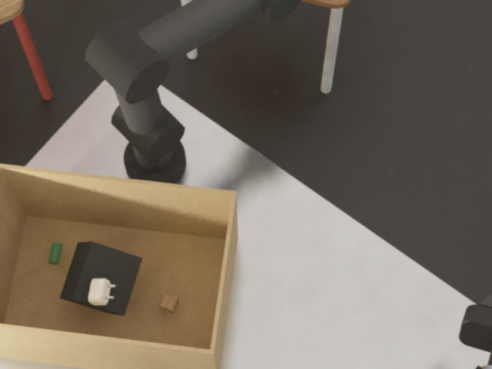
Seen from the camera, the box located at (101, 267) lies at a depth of 173 cm.
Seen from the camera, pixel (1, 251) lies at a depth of 175 cm.
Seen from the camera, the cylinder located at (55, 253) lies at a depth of 185 cm.
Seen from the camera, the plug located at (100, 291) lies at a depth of 169 cm.
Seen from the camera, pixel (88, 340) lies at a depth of 160 cm.
